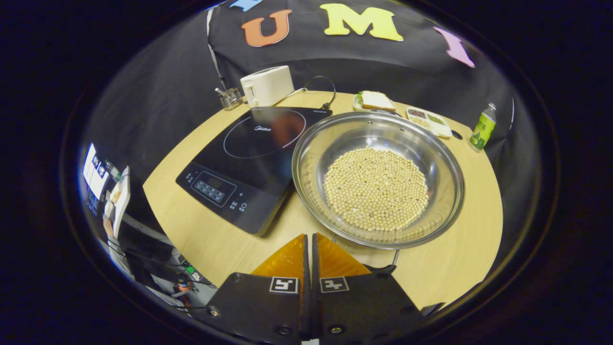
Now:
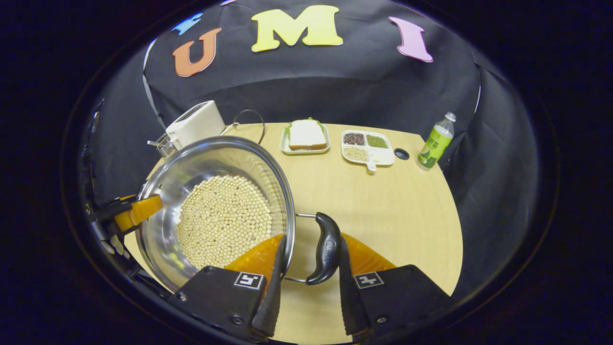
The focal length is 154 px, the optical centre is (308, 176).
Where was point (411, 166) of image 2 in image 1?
[465, 146]
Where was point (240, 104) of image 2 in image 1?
[310, 74]
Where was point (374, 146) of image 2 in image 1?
[434, 122]
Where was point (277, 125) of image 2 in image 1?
[345, 94]
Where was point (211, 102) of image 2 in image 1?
[285, 67]
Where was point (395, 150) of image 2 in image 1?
[451, 130]
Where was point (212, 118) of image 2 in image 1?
[286, 78]
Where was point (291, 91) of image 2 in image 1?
[360, 70]
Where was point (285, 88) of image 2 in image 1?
[355, 67]
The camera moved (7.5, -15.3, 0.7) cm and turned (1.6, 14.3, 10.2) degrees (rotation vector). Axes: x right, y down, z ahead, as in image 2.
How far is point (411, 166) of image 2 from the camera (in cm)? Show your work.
In image 1: (465, 146)
Lens distortion: too large to triangulate
Estimated depth ≈ 40.2 cm
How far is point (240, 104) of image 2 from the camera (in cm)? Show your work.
In image 1: (310, 74)
Lens distortion: too large to triangulate
Estimated depth ≈ 59.9 cm
